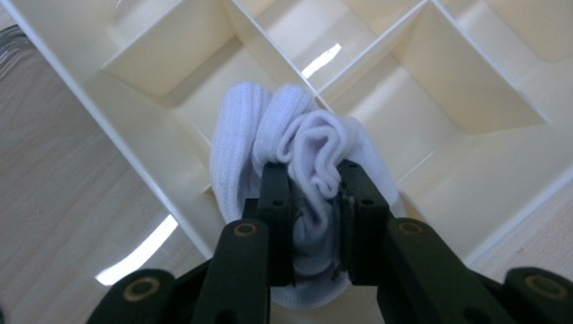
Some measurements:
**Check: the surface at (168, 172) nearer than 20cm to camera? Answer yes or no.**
yes

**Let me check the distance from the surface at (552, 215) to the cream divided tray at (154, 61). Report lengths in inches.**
Somewhere around 8.4in.

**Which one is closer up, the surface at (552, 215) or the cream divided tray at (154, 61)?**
It's the cream divided tray at (154, 61).

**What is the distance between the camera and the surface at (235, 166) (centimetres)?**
Close to 9.3cm.

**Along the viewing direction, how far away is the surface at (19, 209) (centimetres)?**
That's 16.4cm.

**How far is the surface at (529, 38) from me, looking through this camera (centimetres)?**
That's 15.0cm.

